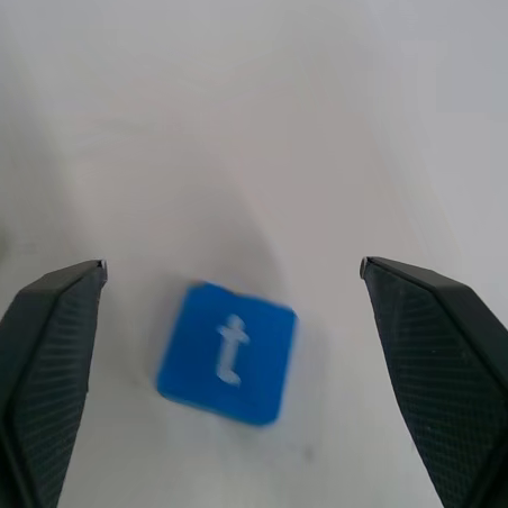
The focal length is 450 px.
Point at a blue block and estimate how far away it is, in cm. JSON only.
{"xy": [232, 342], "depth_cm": 11.6}
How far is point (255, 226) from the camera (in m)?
0.142
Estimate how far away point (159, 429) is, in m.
0.109
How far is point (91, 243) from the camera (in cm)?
13.2
